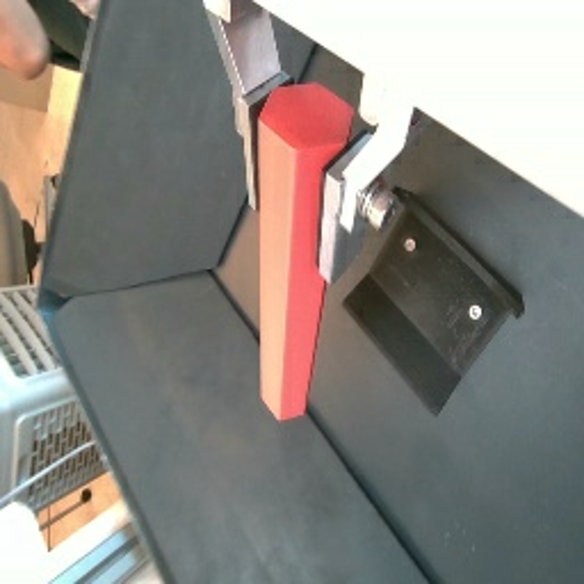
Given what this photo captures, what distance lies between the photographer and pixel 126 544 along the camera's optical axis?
42.5 cm

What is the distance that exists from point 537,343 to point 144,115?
17.32 inches

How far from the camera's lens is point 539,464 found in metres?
0.317

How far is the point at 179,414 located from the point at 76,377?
145mm

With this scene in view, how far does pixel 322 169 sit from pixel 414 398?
298 mm

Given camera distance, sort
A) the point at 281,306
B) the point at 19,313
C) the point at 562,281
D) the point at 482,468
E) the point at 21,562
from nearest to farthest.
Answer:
the point at 281,306, the point at 562,281, the point at 482,468, the point at 21,562, the point at 19,313

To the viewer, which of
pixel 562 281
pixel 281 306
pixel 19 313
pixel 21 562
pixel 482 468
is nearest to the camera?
pixel 281 306

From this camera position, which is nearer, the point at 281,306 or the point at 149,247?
the point at 281,306

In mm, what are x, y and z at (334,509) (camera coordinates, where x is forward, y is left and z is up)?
(395, -54, -182)

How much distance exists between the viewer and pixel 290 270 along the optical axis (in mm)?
153

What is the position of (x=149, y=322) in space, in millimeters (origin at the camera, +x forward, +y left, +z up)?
(482, 184, -31)

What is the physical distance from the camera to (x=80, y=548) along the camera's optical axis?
409 millimetres

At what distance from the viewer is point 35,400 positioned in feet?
2.977

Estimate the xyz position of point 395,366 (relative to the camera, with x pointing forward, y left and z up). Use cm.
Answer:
(34.3, -10.7, -5.4)

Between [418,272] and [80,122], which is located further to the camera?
[80,122]

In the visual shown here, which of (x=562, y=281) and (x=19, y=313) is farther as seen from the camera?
(x=19, y=313)

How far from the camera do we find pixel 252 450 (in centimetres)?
41.9

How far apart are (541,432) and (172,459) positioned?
380 millimetres

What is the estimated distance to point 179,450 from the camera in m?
0.420

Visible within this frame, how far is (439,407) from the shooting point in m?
0.327

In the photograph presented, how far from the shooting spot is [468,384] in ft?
1.125

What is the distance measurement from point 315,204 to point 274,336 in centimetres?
7.2

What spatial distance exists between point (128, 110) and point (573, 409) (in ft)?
1.630
